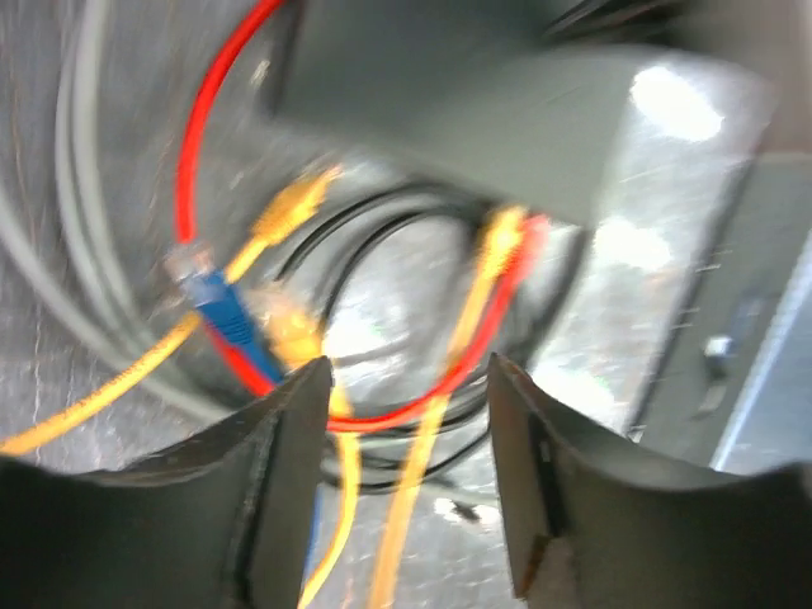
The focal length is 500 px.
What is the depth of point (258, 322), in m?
0.19
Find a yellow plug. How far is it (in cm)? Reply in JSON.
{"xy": [294, 206], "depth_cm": 20.1}
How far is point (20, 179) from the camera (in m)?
0.17
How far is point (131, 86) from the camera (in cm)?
17.7
